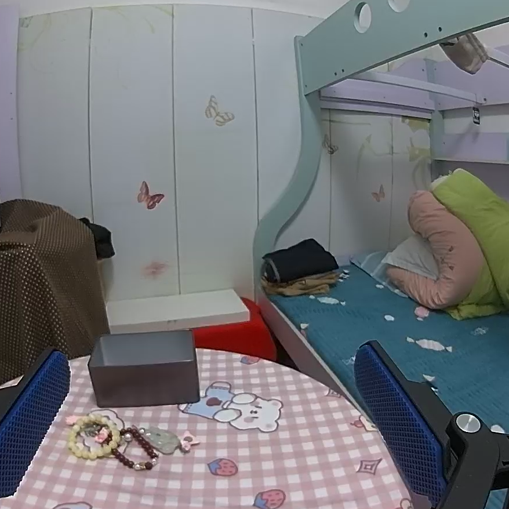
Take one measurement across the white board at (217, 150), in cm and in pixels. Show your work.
Real size ~ 39.8 cm
Edges: (175, 151), (256, 150)
Size in pixels = sqrt((256 - 175)**2 + (151 - 150)**2) = 81 px
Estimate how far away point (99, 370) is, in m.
0.434
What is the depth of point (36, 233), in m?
1.019
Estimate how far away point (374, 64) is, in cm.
102.2
